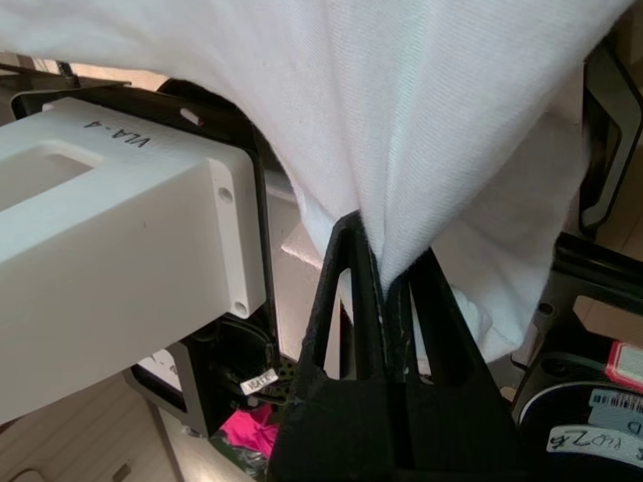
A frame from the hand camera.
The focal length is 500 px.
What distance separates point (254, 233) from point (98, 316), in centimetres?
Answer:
About 10.7 cm
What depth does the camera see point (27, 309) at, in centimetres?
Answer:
About 24.4 cm
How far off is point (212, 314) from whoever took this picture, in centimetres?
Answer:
About 36.1 cm
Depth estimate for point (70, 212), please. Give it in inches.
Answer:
About 10.2 in
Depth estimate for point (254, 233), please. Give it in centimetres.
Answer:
About 33.3 cm
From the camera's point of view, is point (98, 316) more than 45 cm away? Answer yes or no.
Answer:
No
